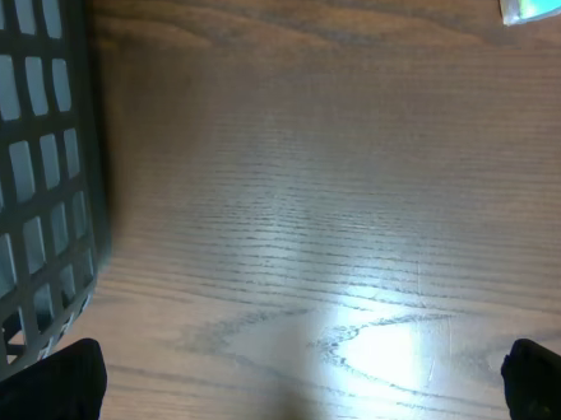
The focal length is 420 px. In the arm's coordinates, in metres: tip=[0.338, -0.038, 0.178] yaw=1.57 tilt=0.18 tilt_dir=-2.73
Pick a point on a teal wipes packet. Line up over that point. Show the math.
Teal wipes packet: at (522, 8)
Where the gripper would land: (319, 187)
Error right in the picture ≈ 0.101 m
Error up in the picture ≈ 0.102 m
Picture right, in the arm's axes = (cos(yaw), sin(yaw)) = (cos(1.57), sin(1.57)) = (0.001, 1.000)
Picture up, in the arm's axes = (-sin(yaw), cos(yaw)) = (-1.000, 0.001)
Move = error right × picture right + error up × picture up = 0.101 × (0.001, 1.000) + 0.102 × (-1.000, 0.001) = (-0.102, 0.101) m
Goal = tip + move = (0.338, -0.038) + (-0.102, 0.101) = (0.236, 0.063) m
Distance to move = √((-0.102)² + 0.101²) = 0.144 m
Already lined up (within 0.02 m)? 0.144 ≥ 0.02, so no
